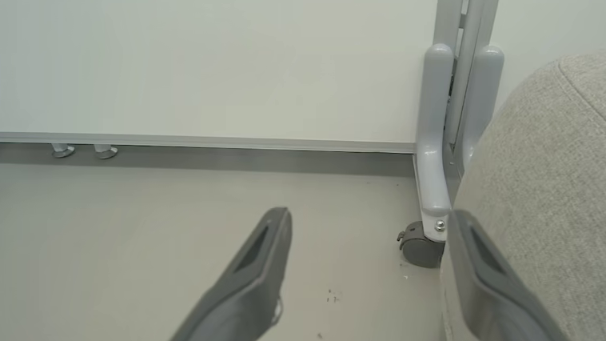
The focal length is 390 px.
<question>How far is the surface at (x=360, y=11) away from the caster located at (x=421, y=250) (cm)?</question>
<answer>35 cm</answer>
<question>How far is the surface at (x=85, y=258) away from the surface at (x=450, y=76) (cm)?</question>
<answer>62 cm</answer>
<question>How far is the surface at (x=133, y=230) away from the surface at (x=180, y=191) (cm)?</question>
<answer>12 cm</answer>
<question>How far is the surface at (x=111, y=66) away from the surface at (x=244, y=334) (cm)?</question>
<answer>71 cm</answer>
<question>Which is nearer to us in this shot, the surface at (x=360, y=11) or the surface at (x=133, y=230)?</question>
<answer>the surface at (x=360, y=11)</answer>
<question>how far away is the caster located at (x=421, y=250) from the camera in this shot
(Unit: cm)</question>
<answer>54 cm</answer>
